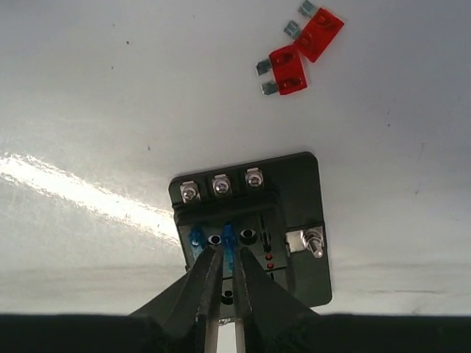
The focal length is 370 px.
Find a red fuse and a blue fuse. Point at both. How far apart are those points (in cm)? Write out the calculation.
Red fuse: pixel (284, 61), depth ~ 15.6 cm
Blue fuse: pixel (227, 237), depth ~ 16.3 cm
Gap in the image plane ~ 7.9 cm
Depth gap = 16.3 - 15.6 = 0.7 cm
Distance = sqrt(gap in the image plane**2 + depth gap**2) = sqrt(7.9**2 + 0.7**2) = 7.9 cm
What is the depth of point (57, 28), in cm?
15.0
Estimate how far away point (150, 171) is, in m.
0.17
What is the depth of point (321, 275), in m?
0.19
